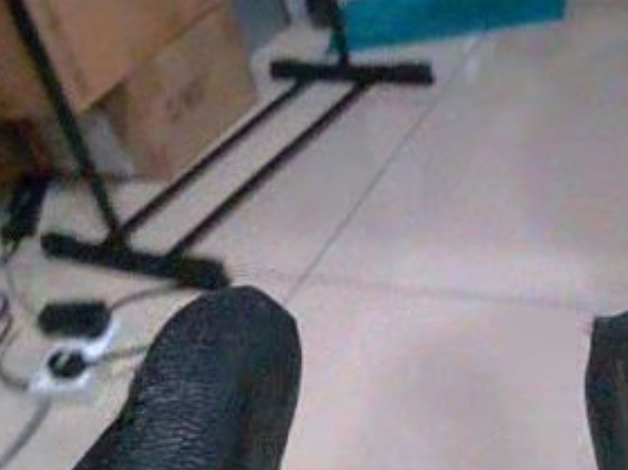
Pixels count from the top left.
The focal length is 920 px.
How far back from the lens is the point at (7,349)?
Its depth is about 125.9cm.
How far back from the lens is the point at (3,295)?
Its depth is about 137.6cm.
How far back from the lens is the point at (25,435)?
Its depth is about 111.1cm.
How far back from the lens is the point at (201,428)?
Its depth is about 6.9cm.
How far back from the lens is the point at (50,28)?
Its depth is about 131.3cm.
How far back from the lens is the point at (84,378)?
Its depth is about 112.7cm.
